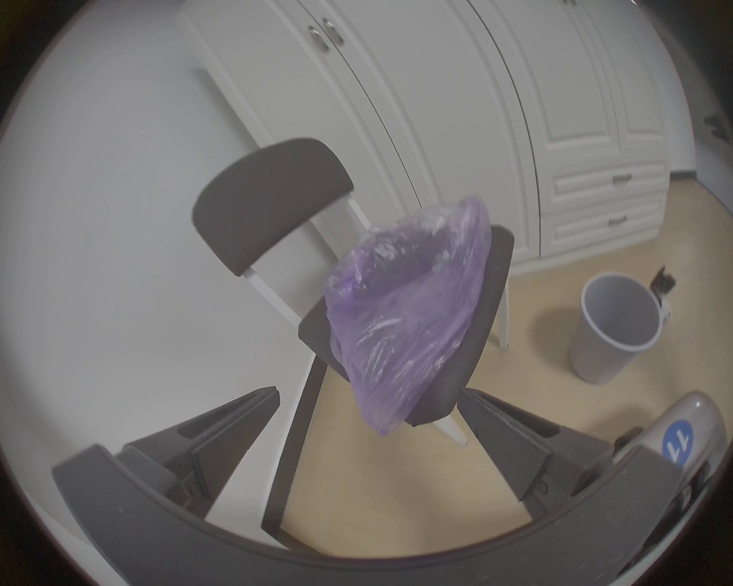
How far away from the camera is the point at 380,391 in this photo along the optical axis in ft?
0.555

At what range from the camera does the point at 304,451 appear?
63.2cm

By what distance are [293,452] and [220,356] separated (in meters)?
0.460

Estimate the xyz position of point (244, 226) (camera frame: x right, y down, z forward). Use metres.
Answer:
(-0.243, -0.134, 0.348)

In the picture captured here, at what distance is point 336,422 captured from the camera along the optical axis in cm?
67.5

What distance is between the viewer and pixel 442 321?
0.203 meters

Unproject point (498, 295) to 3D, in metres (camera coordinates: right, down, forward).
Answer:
(0.187, 0.003, 0.248)

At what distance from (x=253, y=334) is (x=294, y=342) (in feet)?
0.621

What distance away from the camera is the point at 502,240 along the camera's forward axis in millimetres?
311

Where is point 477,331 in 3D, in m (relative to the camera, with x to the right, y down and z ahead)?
(0.135, 0.046, 0.219)

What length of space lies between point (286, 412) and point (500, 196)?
107.8 cm

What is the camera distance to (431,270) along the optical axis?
0.926 ft

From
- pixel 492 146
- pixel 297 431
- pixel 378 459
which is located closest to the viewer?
pixel 492 146

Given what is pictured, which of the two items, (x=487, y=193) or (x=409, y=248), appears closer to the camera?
(x=409, y=248)

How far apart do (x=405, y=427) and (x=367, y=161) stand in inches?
33.34

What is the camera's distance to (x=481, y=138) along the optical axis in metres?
0.423

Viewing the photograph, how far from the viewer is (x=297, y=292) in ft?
2.881

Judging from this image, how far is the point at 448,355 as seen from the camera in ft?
0.665

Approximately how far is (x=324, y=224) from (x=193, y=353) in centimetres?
63.2

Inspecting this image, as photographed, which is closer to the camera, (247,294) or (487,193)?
(487,193)

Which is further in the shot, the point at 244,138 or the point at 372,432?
the point at 244,138

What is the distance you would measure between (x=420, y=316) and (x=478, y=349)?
0.084 m

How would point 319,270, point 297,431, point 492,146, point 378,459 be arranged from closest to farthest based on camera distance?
1. point 492,146
2. point 378,459
3. point 297,431
4. point 319,270
